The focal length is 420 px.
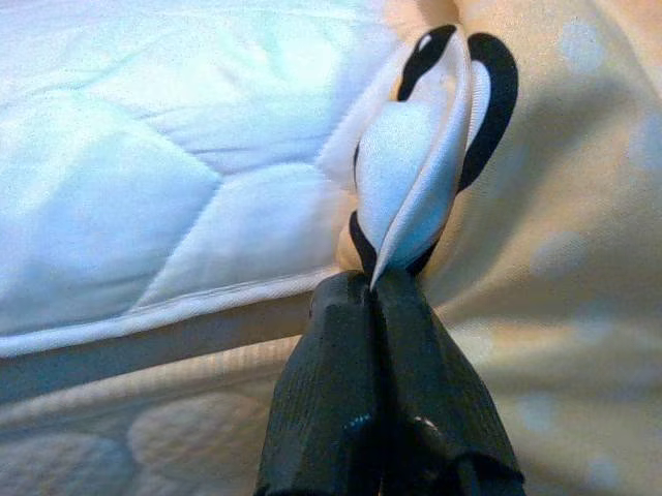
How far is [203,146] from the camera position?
16.5 centimetres

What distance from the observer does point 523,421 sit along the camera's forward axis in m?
0.101

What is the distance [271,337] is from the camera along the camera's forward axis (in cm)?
18.2

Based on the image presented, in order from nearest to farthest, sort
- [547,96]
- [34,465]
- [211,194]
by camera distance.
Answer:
[547,96], [211,194], [34,465]

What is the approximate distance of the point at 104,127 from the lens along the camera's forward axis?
6.72 inches

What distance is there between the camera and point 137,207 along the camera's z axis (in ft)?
0.526

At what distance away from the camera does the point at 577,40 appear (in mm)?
81

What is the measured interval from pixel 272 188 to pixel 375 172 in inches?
3.16

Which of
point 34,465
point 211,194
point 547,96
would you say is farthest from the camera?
point 34,465

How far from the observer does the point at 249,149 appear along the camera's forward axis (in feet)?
0.541

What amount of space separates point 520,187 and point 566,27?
3.2cm

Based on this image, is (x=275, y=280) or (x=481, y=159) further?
(x=275, y=280)

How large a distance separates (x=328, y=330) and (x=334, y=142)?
0.112 meters

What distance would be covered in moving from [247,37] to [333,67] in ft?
0.158

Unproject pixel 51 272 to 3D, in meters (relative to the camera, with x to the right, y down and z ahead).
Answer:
(-0.107, 0.009, 0.159)

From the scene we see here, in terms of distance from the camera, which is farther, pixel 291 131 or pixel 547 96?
pixel 291 131

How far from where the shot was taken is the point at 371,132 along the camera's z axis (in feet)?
0.299

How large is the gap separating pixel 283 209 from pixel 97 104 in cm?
9.5

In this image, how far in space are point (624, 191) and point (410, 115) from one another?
0.144ft

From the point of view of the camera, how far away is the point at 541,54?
81 mm

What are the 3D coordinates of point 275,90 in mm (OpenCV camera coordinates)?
(-24, -66, 175)

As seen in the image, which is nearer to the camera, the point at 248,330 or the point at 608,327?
the point at 608,327

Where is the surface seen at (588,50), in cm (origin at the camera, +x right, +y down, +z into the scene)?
(4.9, -3.8, 8.0)
